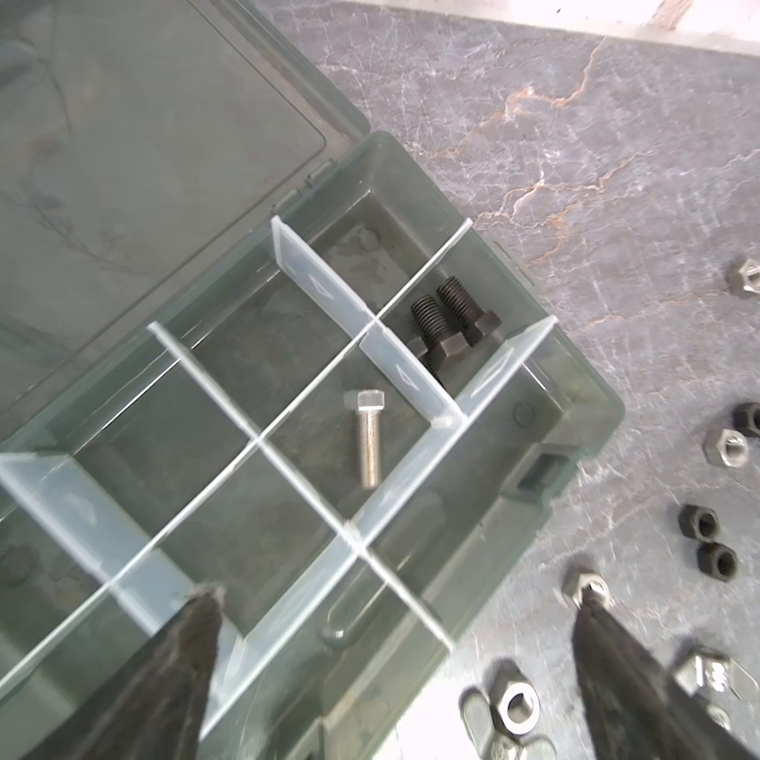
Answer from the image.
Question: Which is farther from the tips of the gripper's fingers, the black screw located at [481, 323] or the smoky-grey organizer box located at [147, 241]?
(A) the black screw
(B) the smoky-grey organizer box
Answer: B

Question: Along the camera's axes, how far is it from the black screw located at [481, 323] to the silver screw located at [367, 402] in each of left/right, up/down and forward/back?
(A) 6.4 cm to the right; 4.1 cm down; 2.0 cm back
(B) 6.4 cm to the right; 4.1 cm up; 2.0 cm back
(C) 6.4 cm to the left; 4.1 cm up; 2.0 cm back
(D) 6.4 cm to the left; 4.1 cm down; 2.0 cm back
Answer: D

